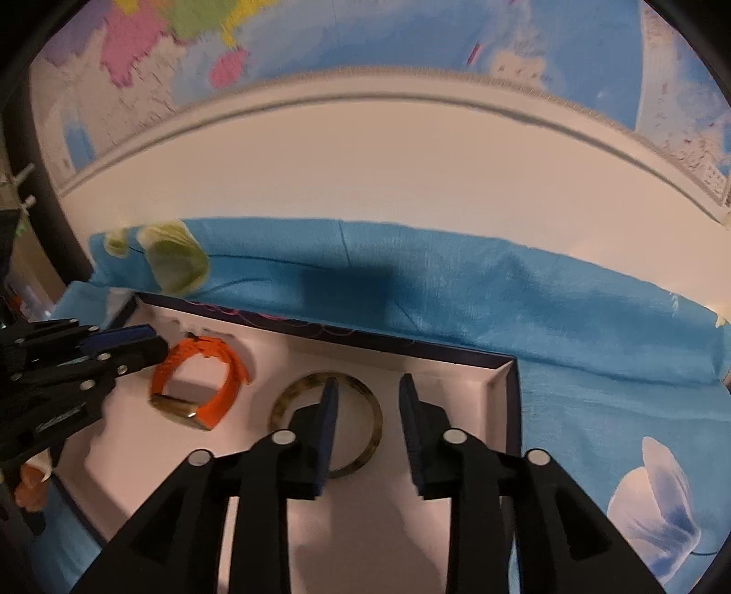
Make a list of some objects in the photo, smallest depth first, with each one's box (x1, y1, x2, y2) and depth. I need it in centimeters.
1. white shallow box: [57, 296, 520, 594], 10.8 cm
2. orange fitness band: [149, 333, 250, 430], 13.2 cm

